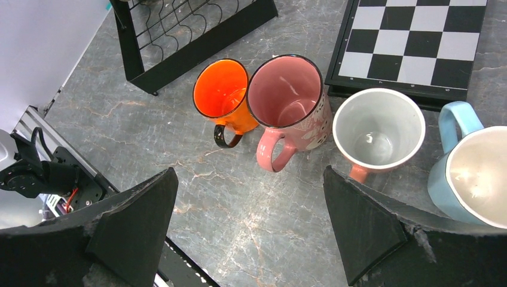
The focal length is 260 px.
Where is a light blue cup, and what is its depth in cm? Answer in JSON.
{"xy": [467, 182], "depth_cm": 28.9}
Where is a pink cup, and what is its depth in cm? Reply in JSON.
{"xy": [287, 101], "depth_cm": 37.4}
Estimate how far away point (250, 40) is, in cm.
46.1
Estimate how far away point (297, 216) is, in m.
0.356
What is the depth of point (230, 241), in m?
0.382
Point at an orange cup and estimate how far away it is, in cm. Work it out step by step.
Position in the image: (220, 86)
Edges: (208, 66), (245, 132)
Size in pixels = sqrt((245 - 208)^2 + (132 - 66)^2) = 76 px
Real size ≈ 11.2 cm
Distance from the camera = focal length * real size / size in pixels = 260 * 11.2 / 76 = 38.3 cm
